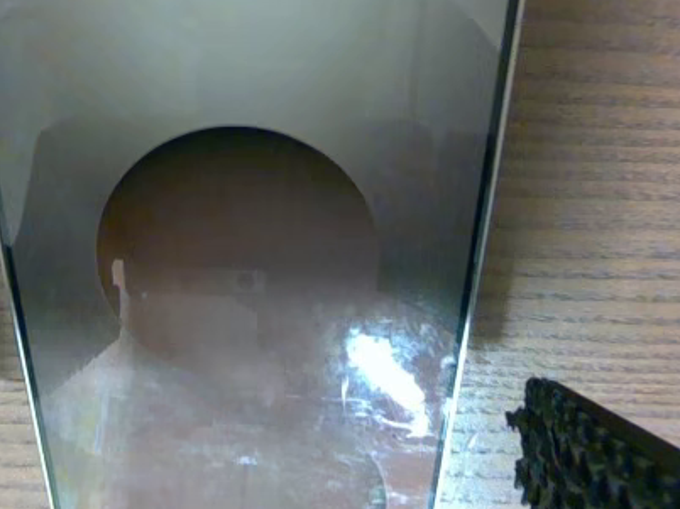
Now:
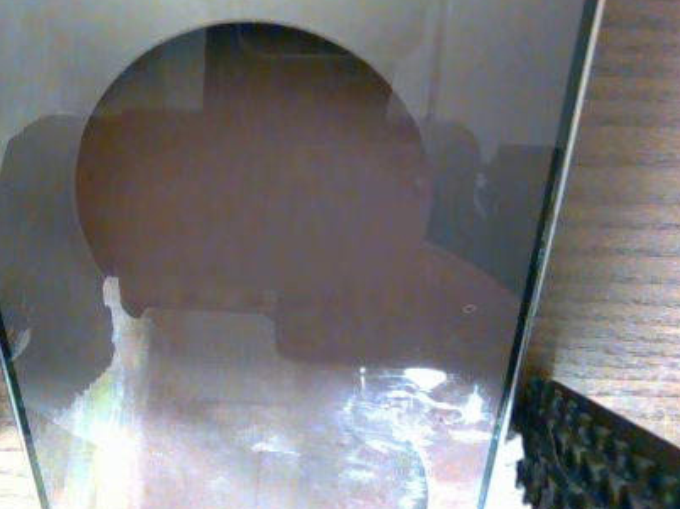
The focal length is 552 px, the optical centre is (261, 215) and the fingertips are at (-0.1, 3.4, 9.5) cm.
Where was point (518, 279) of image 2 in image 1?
[451, 319]
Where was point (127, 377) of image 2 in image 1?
[127, 402]
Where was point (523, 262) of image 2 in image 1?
[457, 304]
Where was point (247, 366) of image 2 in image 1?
[233, 389]
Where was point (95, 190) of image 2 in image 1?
[112, 252]
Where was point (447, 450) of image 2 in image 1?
[400, 461]
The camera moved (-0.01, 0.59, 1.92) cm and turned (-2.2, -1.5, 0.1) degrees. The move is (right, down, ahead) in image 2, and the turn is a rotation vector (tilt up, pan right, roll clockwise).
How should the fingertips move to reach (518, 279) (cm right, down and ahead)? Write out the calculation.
Same point in image 1: (451, 319)
Lens distortion: small
Corrected for the turn = (451, 319) rotated by (2.2, 1.5, -0.1) degrees = (466, 298)
Disparity in x = 466 - 518 = -52 px
Pixels from centre = 466 - 261 = 205 px
Depth = (focal length · move right - pixels from centre · move ahead) / disparity = (552 · (-0.01) - 205 · 1.92) / (-52) = (-5.52 - 393.6) / (-52) = -399.12 / (-52) = 7.7 cm
Right of the camera = (x - centre x) · depth / focal length = (518 - 261) · 7.7 / 552 = 3.6 cm
Down from the camera = (y - centre y) · depth / focal length = (279 - 215) · 7.7 / 552 = 0.9 cm
From the fingertips = (right, down, depth) - fingertips = (3.6, 0.9, 7.7) - (-0.1, 3.4, 9.5) = (3.7, -2.5, -1.8) cm
Between the fingers? no
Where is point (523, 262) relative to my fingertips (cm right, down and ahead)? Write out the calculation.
Same point in image 1: (457, 304)
Lens distortion: small
Corrected for the turn = (457, 304) rotated by (2.2, 1.5, -0.1) degrees = (472, 283)
Disparity in x = 472 - 523 = -51 px
Pixels from centre = 472 - 261 = 211 px
Depth = (focal length · move right - pixels from centre · move ahead) / disparity = (552 · (-0.01) - 211 · 1.92) / (-51) = (-5.52 - 405.12) / (-51) = -410.64 / (-51) = 8.1 cm
Right of the camera = (x - centre x) · depth / focal length = (523 - 261) · 8.1 / 552 = 3.8 cm
Down from the camera = (y - centre y) · depth / focal length = (262 - 215) · 8.1 / 552 = 0.7 cm
From the fingertips = (right, down, depth) - fingertips = (3.8, 0.7, 8.1) - (-0.1, 3.4, 9.5) = (3.9, -2.7, -1.4) cm
Between the fingers? no
